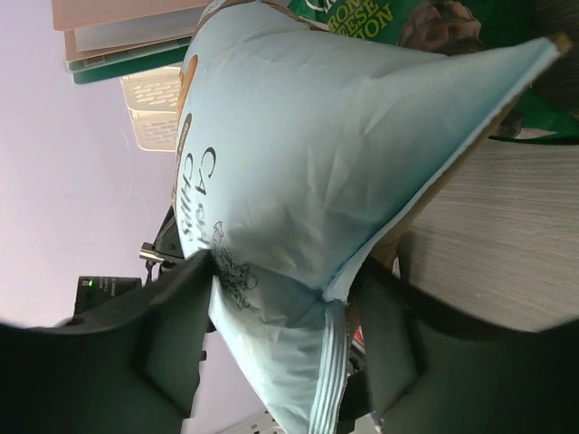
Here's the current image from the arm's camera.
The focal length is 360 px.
Say which is more distant from the camera: the point at x=551, y=127 or the point at x=223, y=279.
Answer:
point at x=551, y=127
Work out how far the point at x=170, y=45 is from the camera's viewpoint. In mm, please.
Answer:
326
Compare the point at x=509, y=265 with the point at x=535, y=375: which one is closer to the camera?
Answer:
point at x=535, y=375
The point at x=2, y=313 is how far from the camera in mm?
Answer:
630
The point at x=108, y=100 is how far from the camera in mm?
Answer:
631
Give me the direct distance from the point at x=535, y=375 to the point at x=170, y=45. In mm, please.
Answer:
362
